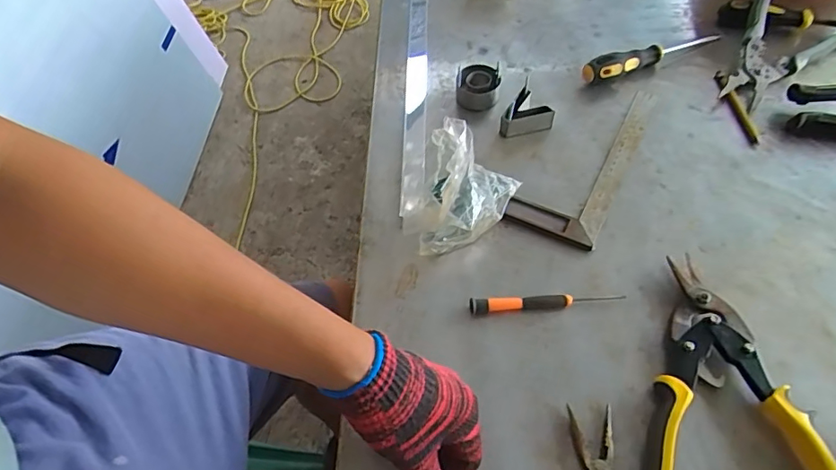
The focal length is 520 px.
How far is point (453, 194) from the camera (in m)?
0.492
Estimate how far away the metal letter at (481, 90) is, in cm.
65.2
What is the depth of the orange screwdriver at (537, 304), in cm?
49.5
